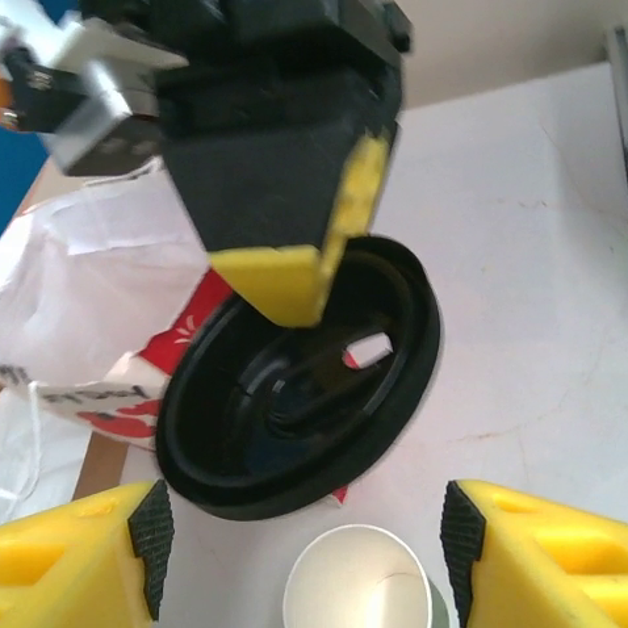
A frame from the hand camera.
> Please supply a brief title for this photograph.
Robotic Workspace Viewed from a Gripper
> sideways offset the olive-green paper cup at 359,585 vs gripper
right 44 millimetres
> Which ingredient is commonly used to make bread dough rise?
Yeast
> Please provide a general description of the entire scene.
A black oval tray-like object is tilted above a pale surface, with a black and yellow mechanical device in front of it at the top of the view. A cup with a pale interior is at the bottom, between two yellow gripper fingers with black pads. A white plastic bag with red markings lies on the left.
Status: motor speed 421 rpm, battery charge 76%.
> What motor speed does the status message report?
421 rpm
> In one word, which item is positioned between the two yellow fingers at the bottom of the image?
Cup
